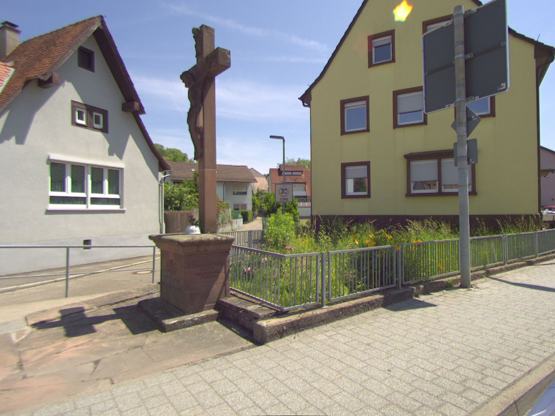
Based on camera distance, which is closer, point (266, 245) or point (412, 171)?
point (266, 245)

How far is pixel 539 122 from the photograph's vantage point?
38.8 feet

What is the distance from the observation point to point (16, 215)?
37.6 feet

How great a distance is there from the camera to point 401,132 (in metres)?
14.4

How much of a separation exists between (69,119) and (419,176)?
1374 centimetres

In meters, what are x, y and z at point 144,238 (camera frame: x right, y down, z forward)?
(-5.95, 1.30, 15.71)

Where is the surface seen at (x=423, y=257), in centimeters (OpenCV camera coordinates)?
(261, 85, 606)

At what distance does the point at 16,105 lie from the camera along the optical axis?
1158 cm

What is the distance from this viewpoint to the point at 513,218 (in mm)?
12210

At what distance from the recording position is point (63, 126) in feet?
42.3

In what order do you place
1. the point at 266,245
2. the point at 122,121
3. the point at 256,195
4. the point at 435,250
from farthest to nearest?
the point at 256,195 > the point at 122,121 > the point at 266,245 > the point at 435,250

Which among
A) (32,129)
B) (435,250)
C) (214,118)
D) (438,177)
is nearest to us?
(214,118)

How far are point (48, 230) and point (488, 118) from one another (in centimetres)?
1636

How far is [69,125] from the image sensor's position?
1304cm

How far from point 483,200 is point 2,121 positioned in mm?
16707

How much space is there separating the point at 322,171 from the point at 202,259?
6.69 meters

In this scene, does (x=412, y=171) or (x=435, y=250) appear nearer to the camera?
(x=435, y=250)

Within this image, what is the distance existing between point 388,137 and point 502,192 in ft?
15.9

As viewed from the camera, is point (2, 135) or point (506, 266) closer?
point (506, 266)

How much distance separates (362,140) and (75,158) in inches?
455

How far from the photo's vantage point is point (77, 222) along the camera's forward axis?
13.2 m

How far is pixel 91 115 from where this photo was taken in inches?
544

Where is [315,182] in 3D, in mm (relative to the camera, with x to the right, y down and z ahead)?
(1870, -1187, 16525)
